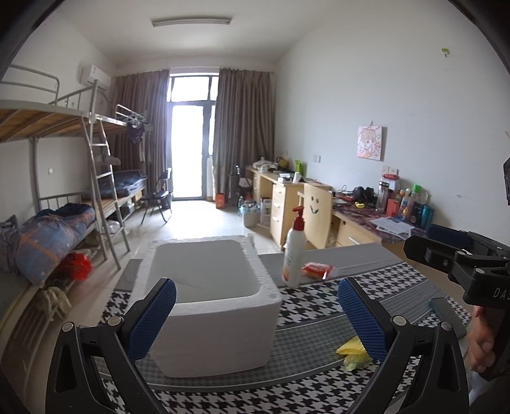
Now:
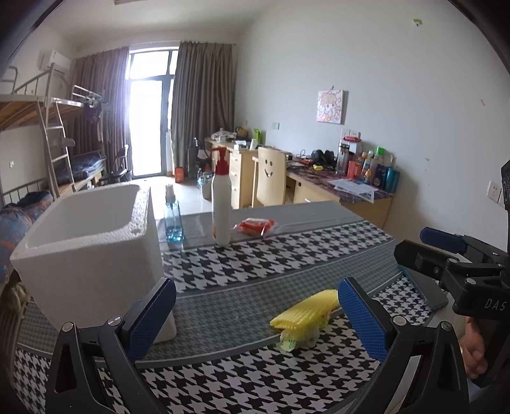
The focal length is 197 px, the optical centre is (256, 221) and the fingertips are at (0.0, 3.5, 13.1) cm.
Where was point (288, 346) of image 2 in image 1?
[351, 367]
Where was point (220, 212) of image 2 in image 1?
[295, 261]
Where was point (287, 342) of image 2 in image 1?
[351, 364]
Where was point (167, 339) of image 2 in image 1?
[258, 366]
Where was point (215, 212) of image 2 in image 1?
[291, 260]
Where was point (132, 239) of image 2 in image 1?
[273, 303]
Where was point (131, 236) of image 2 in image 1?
[271, 300]
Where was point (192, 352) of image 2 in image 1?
[279, 375]
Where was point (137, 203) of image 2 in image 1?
[254, 265]
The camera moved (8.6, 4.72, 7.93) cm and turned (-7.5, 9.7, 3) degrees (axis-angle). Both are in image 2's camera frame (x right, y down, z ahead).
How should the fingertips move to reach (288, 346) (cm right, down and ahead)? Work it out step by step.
Match in image 1: (351, 367)
Lens distortion: too large to triangulate
Estimated depth: about 20.4 cm
Right of the camera: about 4.0 cm
Down from the camera: about 15.3 cm
From the fingertips = (right, down, depth) - fingertips = (4.0, 15.3, 20.4) - (0.0, 3.5, 13.1) = (4.0, 11.8, 7.3) cm
Would the fingertips close on that exact spot? no
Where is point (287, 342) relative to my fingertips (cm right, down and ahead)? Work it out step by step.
Match in image 1: (351, 364)
Lens distortion: too large to triangulate
Estimated depth: about 20.2 cm
Right of the camera: about 3.7 cm
Down from the camera: about 14.5 cm
From the fingertips = (right, down, depth) - fingertips = (3.7, 14.5, 20.2) - (0.0, 3.5, 13.1) = (3.7, 11.0, 7.1) cm
Would the fingertips close on that exact spot? no
